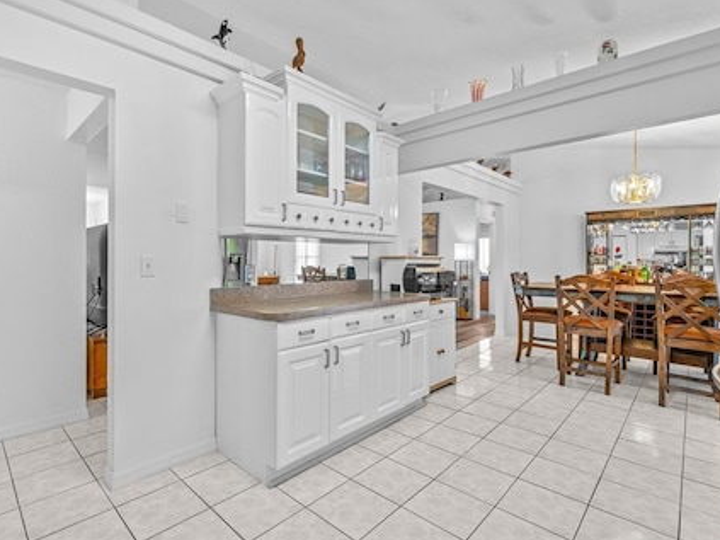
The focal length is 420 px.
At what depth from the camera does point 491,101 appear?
11.0 ft

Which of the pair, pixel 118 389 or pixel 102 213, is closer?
pixel 118 389

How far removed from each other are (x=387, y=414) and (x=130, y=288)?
1.76 m

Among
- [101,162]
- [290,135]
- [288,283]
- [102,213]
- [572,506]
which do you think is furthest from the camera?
[102,213]

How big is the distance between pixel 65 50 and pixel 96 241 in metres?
2.92

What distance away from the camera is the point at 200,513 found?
189 centimetres

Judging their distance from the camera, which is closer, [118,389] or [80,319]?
[118,389]

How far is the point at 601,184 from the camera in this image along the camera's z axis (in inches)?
251

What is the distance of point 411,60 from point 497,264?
4.17 metres

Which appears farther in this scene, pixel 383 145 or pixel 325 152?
pixel 383 145

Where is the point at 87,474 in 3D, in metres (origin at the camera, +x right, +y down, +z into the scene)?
(-1.46, 1.09, 2.17)

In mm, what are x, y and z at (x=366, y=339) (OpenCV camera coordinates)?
(28, 431, 2636)

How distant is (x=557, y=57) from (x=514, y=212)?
4125 millimetres

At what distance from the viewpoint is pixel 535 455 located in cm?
257

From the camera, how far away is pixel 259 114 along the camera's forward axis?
234 cm

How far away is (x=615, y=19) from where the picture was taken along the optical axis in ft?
9.58

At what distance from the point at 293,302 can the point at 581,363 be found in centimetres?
302

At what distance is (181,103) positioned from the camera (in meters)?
2.29

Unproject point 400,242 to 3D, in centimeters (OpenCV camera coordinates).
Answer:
(43, -31, 473)

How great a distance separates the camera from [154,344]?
7.25 feet

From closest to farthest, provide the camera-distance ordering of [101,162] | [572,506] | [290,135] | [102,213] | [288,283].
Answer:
1. [572,506]
2. [290,135]
3. [288,283]
4. [101,162]
5. [102,213]

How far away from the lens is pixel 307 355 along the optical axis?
7.33 ft

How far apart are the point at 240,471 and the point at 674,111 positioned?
10.8ft
